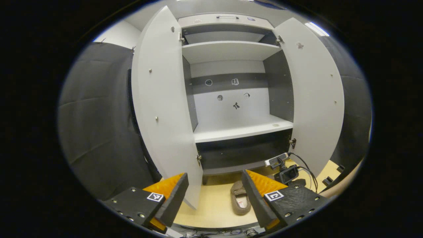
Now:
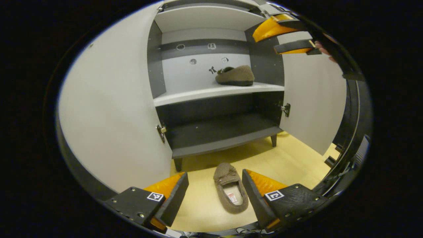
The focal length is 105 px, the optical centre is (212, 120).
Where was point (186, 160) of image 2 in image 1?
[211, 178]
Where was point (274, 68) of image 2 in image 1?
[287, 105]
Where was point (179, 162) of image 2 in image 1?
[205, 179]
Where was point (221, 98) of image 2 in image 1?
hidden
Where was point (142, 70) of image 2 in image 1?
[186, 118]
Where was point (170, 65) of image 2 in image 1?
[201, 101]
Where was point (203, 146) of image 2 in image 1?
[226, 169]
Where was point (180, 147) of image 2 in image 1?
[208, 168]
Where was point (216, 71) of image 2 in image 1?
[239, 107]
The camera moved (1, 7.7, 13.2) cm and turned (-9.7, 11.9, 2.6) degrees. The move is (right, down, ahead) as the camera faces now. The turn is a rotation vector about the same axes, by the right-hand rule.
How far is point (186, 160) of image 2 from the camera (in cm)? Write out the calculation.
Match in image 1: (211, 178)
Lens distortion: too large to triangulate
Depth ~ 42.2 cm
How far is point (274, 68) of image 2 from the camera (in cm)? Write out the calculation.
Match in image 1: (287, 105)
Lens distortion: too large to triangulate
Depth ~ 34.0 cm
